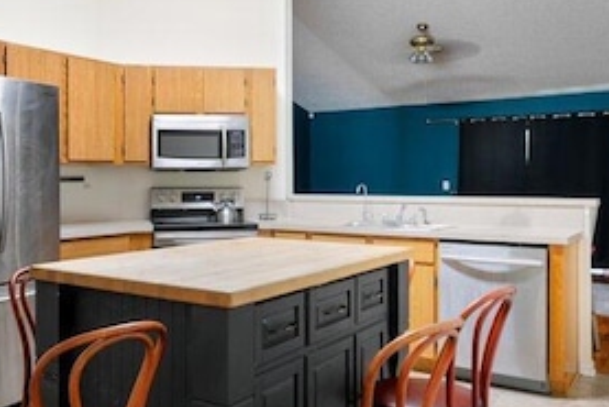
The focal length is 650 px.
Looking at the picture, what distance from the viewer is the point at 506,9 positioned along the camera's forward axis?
643cm

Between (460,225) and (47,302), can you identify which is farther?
(460,225)

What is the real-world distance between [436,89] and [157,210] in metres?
4.67

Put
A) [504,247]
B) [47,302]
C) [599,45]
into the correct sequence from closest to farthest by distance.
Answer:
[47,302], [504,247], [599,45]

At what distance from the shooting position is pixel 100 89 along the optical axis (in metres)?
4.41

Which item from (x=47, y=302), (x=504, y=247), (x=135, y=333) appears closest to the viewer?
(x=135, y=333)

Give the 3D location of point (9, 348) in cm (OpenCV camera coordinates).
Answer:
(-147, 72, 313)

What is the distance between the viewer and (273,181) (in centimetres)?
508

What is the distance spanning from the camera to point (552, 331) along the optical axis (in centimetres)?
381

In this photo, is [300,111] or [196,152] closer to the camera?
[196,152]

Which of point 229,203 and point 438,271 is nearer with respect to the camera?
point 438,271

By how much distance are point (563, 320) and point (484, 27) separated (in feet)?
12.3

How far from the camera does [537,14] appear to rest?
6.46 metres

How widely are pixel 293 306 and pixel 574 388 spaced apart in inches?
100

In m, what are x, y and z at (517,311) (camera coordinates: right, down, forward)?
(1.15, 0.58, 3.88)

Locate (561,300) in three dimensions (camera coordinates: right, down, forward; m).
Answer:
(1.37, 0.51, 3.84)

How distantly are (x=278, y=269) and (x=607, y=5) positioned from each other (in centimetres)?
538

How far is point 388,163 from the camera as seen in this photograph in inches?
360

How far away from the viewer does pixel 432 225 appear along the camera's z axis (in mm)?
4711

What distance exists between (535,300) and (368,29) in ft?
13.3

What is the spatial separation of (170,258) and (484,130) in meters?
7.02

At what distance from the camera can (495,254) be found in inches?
154

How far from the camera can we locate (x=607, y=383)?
408 centimetres
